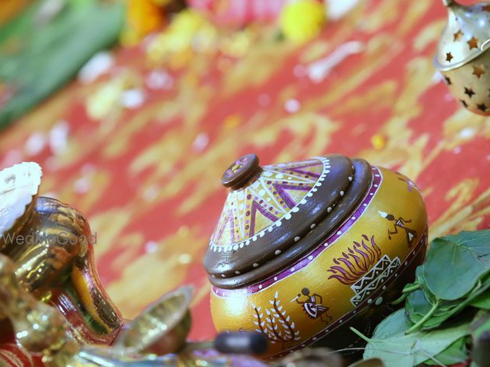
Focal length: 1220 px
[request] Find the true width of the decorated clay pot near column 312, row 247.
[reply] 5.7 inches
[request] Let me know the depth of the pot lid near column 278, row 213.
[reply] 30.3 inches
[request] I need the length of the pot lid near column 278, row 213.
[reply] 4.7 inches
[request] How far is the decorated clay pot near column 312, row 247 from me, looking through this camera?
[reply] 30.2 inches
